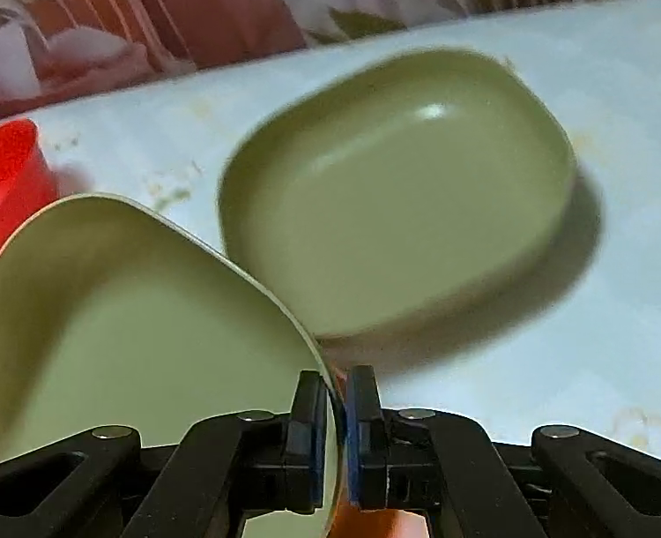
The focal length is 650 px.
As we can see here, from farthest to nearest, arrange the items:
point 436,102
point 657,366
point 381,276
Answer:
point 436,102 > point 381,276 > point 657,366

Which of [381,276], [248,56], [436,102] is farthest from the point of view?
[248,56]

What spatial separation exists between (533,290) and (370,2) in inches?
11.87

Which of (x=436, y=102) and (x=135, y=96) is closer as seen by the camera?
(x=436, y=102)

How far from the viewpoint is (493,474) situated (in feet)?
0.260

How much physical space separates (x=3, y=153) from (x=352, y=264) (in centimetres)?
27.4

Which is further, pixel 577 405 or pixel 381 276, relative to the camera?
pixel 381 276

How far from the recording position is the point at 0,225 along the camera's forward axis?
0.357m

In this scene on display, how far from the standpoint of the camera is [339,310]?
0.912ft

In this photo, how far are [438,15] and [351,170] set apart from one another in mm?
210

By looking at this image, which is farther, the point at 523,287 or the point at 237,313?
the point at 523,287

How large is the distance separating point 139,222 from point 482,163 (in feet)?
0.525

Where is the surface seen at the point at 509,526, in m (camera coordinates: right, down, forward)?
(0.019, 0.028, 0.067)

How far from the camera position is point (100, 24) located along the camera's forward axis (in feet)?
1.773

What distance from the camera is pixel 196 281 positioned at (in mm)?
195

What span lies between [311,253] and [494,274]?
9.7 centimetres

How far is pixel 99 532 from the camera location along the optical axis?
73mm

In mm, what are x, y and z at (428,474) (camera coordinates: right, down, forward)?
(14, 30, 95)

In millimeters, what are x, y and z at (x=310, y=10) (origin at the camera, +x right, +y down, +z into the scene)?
(-16, -197, 486)

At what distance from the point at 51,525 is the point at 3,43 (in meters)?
0.638

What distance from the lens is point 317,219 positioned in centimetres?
31.3

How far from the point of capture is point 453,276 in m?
0.267

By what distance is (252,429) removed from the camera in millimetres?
97
